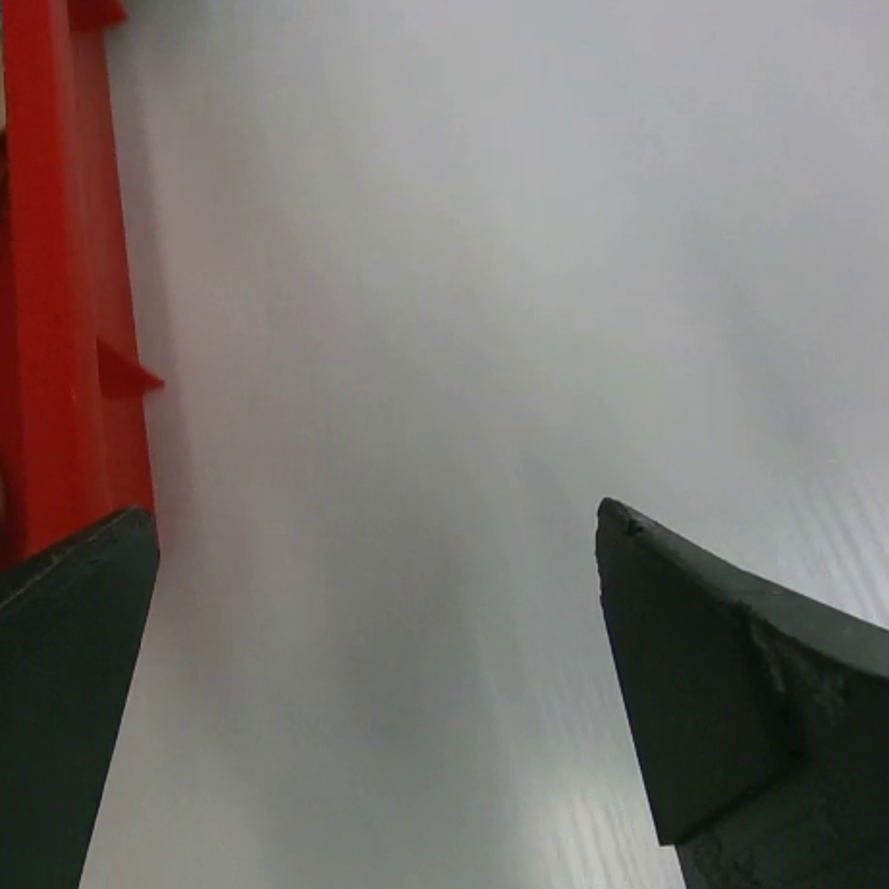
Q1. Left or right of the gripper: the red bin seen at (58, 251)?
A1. left

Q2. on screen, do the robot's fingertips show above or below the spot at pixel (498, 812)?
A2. above

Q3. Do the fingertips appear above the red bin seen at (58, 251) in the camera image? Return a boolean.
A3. false

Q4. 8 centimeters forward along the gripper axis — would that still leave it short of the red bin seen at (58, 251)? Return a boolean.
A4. false

